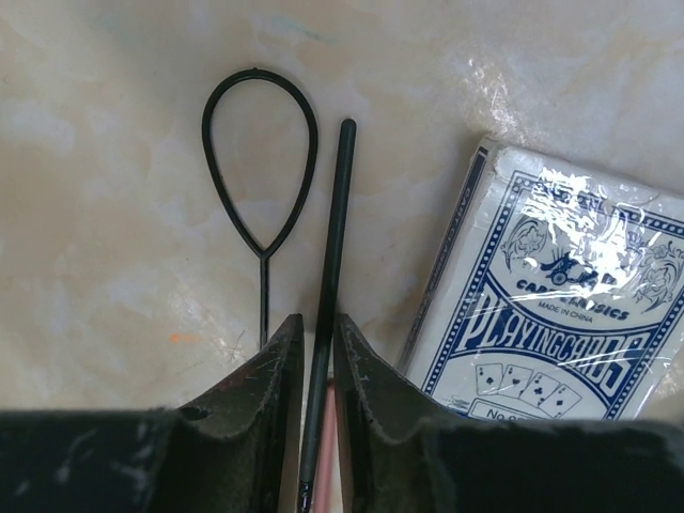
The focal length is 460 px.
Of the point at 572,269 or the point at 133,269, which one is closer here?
the point at 572,269

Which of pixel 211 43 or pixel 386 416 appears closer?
pixel 386 416

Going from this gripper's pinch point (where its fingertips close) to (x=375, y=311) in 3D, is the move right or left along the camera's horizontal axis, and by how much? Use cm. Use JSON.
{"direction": "right", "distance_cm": 1.8}

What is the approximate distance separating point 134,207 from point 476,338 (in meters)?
0.111

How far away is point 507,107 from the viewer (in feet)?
0.412

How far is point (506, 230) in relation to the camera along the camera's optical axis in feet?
0.384

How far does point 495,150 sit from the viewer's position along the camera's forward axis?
111mm

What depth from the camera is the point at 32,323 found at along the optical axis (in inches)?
6.40

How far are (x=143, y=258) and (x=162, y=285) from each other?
11 mm

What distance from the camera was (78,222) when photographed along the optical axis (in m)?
0.148

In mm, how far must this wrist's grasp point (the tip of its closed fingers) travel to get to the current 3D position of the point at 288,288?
15

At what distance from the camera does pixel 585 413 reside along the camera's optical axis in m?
0.132

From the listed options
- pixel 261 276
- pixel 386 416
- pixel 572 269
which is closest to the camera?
pixel 386 416

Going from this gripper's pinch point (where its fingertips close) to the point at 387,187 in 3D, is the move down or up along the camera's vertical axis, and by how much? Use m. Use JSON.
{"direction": "up", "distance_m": 0.042}

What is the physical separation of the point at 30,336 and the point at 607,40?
0.205 m

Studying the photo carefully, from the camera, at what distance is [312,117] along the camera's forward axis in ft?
0.425

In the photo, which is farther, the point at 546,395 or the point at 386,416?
the point at 546,395

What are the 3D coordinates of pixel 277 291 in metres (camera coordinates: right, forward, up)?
(-0.021, 0.150, -0.011)

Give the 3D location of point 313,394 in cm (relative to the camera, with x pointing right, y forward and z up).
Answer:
(-1.0, 15.8, -4.7)

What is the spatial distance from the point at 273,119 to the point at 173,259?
0.184 feet

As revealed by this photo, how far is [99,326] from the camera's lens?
16.0 centimetres

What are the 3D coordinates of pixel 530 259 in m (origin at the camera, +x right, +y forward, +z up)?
(0.048, 0.119, -0.001)

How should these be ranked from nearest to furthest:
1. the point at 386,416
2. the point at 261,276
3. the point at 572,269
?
the point at 386,416, the point at 572,269, the point at 261,276

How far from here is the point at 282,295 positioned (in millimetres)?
150

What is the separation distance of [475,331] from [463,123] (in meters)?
0.057

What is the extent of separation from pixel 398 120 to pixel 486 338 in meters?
0.065

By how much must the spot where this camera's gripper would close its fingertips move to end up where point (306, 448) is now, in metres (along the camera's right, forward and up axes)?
(-0.006, 0.016, -0.047)
